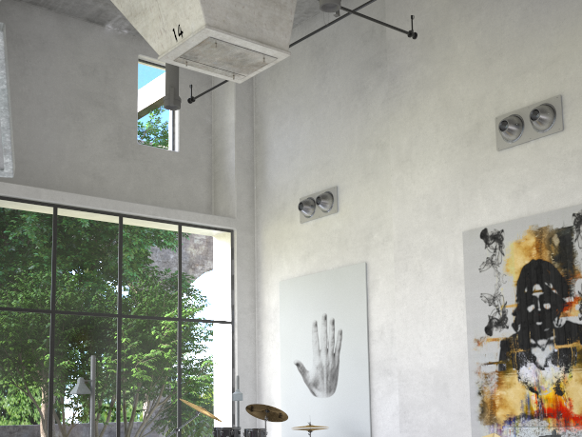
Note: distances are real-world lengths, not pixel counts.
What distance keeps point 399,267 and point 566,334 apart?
3.06 metres

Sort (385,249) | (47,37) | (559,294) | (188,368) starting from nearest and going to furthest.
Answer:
(559,294), (385,249), (47,37), (188,368)

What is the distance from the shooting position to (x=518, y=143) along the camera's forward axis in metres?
10.7

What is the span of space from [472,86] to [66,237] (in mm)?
24959

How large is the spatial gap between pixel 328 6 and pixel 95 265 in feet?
86.3

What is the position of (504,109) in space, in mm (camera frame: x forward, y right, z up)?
(11025, 2815, 1436)

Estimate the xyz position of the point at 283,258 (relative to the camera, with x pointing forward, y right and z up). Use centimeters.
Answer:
(1528, -13, -73)

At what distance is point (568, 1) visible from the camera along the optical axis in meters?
10.5

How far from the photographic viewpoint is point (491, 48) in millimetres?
11368

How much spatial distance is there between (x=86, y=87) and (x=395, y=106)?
19.4 ft

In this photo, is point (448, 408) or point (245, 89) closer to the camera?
point (448, 408)

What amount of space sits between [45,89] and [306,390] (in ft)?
22.5

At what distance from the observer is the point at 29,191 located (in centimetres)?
1359

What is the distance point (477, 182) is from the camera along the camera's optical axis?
1122 centimetres

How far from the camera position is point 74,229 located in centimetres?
3390

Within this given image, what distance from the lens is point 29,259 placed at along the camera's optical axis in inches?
1280

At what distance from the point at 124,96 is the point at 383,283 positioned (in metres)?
6.23

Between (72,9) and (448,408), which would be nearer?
(448,408)

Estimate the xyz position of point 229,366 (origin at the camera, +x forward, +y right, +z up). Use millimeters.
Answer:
(35538, -2623, -6306)

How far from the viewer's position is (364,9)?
1435 centimetres

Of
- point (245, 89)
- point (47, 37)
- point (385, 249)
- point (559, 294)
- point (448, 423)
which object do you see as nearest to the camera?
point (559, 294)

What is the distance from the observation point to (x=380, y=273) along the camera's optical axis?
1316 centimetres

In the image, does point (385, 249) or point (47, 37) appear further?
point (47, 37)
